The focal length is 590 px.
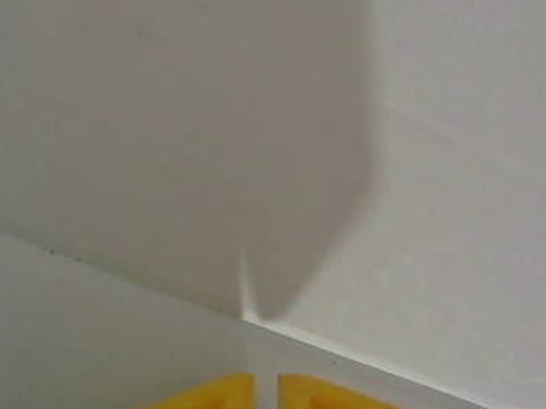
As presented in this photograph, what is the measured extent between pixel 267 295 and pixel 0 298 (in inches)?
1.65

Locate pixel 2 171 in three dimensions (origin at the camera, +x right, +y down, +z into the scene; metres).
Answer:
(-0.041, -0.005, 0.088)

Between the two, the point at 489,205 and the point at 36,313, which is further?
the point at 489,205

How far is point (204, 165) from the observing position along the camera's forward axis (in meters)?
0.10

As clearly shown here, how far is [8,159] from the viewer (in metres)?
0.09

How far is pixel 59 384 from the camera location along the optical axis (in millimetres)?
86

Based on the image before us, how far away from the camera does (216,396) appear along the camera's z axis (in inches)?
3.24

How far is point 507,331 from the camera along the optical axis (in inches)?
4.50

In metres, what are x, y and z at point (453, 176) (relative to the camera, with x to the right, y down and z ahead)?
(0.033, -0.005, 0.109)

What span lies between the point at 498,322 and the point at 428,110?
0.141 ft

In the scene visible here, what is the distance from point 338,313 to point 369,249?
0.50 inches

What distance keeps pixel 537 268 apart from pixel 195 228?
6.7 centimetres

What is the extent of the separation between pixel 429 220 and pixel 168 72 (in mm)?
53

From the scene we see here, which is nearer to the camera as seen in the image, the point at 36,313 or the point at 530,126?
the point at 36,313

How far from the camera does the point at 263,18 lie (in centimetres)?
9.8

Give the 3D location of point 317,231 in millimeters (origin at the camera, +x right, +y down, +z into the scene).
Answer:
(8, 5, 102)

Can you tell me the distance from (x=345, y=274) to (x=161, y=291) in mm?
32

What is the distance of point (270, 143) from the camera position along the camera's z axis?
99mm

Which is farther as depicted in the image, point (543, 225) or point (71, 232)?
point (543, 225)

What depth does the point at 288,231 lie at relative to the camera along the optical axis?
10.1 cm

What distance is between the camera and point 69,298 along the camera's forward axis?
89mm
